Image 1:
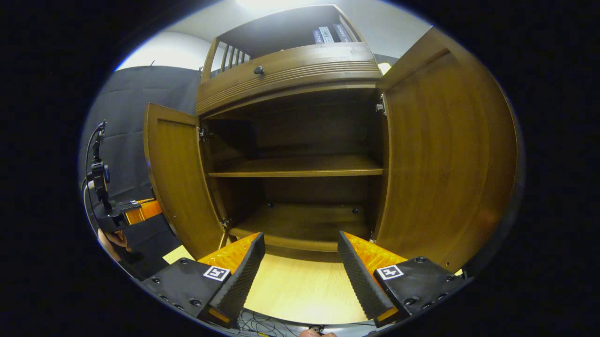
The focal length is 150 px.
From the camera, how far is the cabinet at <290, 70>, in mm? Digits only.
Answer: 282
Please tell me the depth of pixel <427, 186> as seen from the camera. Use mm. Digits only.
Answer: 145
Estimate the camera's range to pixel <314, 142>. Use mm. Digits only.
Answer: 630
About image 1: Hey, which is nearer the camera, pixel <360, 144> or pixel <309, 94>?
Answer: pixel <309, 94>
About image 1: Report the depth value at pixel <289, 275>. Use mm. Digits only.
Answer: 403
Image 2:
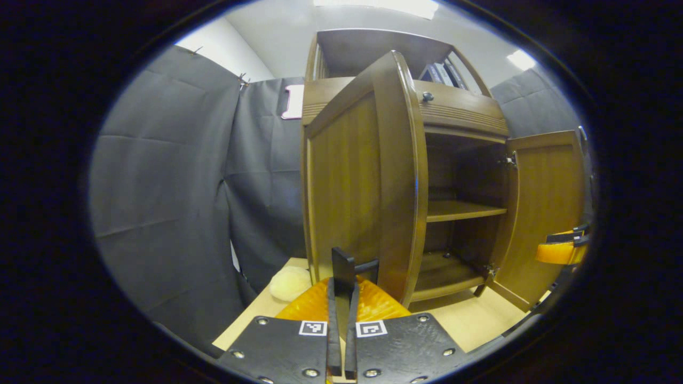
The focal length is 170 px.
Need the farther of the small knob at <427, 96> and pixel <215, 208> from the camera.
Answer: pixel <215, 208>
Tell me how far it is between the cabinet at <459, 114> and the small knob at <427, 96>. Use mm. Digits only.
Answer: 104
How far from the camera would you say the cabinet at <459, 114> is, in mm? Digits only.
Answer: 320
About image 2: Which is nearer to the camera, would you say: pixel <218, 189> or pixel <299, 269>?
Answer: pixel <299, 269>
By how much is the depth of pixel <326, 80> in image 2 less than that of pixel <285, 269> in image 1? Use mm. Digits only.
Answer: 72
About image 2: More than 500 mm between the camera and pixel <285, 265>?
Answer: yep
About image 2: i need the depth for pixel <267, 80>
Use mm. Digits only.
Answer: 960
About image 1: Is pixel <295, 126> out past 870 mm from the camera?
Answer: nope
